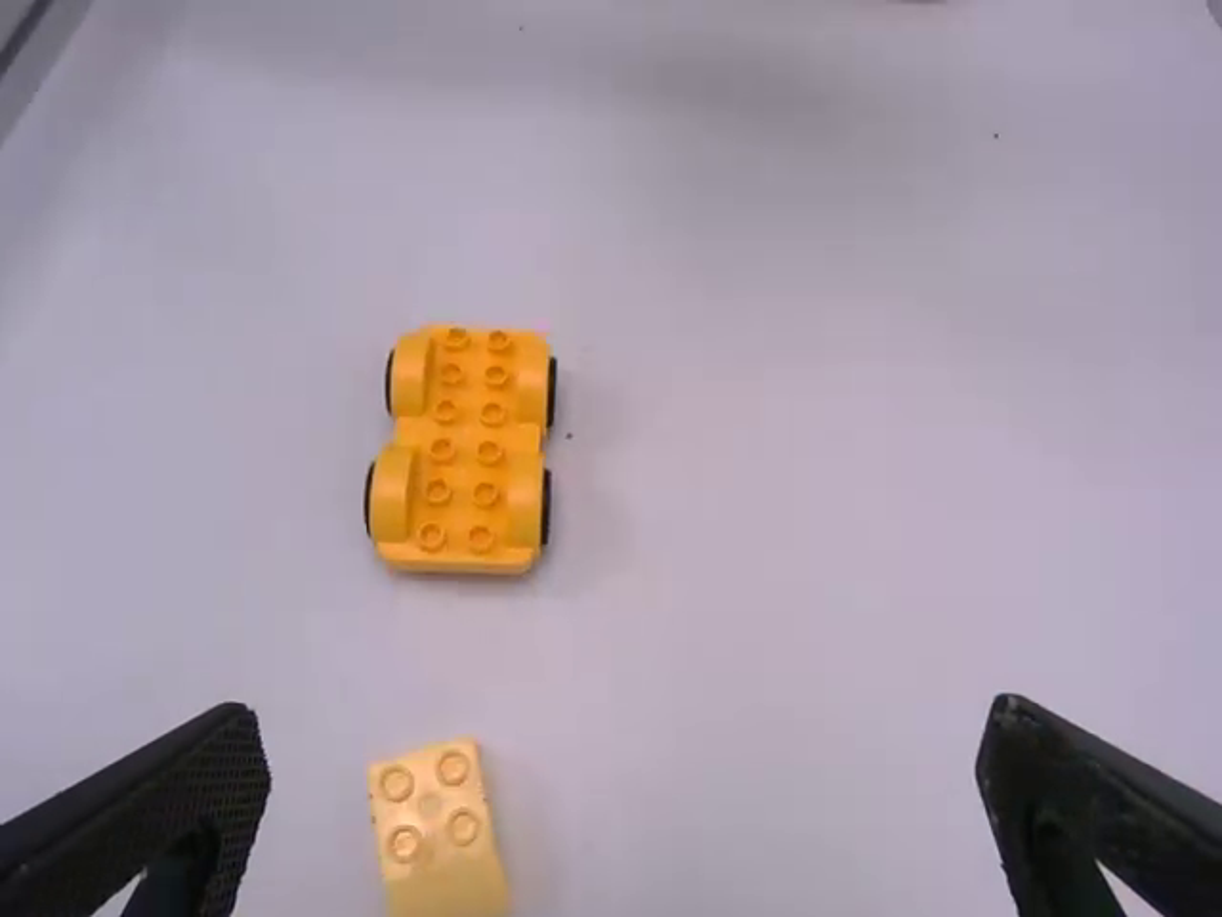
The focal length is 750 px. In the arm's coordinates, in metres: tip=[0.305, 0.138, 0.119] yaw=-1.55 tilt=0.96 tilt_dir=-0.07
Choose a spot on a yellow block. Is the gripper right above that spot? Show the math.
Yellow block: at (440, 858)
Going straight down, the gripper lands at: (562, 819)
Offset right in the image ≈ -0.034 m
Offset up in the image ≈ -0.010 m
Image right, in the arm's axes = (cos(yaw), sin(yaw)) = (cos(-1.55), sin(-1.55)) = (0.021, -1.000)
Image up, in the arm's axes = (-sin(yaw), cos(yaw)) = (1.000, 0.021)
Move = offset right × image right + offset up × image up = -0.034 × (0.021, -1.000) + (-0.010) × (1.000, 0.021) = (-0.011, 0.034) m
New position = tip + move = (0.305, 0.138) + (-0.011, 0.034) = (0.294, 0.172) m
Length of the move = √((-0.011)² + 0.034²) = 0.036 m
Lined up (within 0.02 m)? 0.036 ≥ 0.02, so no
